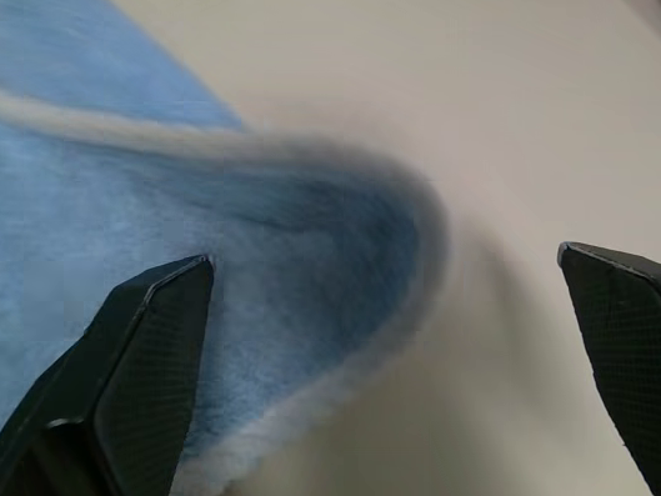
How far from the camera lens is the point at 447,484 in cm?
10.9

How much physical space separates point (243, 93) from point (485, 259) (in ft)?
0.27

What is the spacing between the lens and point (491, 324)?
12.7cm

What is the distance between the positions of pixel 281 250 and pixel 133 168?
3.9 cm

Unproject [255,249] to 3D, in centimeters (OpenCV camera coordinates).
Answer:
(-1.7, 0.0, 11.4)

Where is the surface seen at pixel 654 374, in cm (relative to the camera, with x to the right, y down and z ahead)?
(4.8, 1.9, 7.2)

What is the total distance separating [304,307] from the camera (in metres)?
0.11

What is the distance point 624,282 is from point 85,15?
0.478 ft

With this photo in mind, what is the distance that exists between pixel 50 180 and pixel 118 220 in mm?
17

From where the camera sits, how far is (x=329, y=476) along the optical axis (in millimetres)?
100

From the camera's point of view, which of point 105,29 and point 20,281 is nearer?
point 20,281

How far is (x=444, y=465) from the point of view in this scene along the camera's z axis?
11.1 centimetres

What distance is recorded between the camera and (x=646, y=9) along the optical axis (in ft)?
1.00

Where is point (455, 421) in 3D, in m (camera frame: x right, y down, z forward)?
(0.029, 0.041, 0.115)

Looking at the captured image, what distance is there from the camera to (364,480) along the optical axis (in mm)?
102

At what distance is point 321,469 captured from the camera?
10.0 cm

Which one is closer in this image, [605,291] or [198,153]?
[605,291]

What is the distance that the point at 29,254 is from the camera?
0.326 feet

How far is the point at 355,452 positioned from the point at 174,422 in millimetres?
42

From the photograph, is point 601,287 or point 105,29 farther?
point 105,29
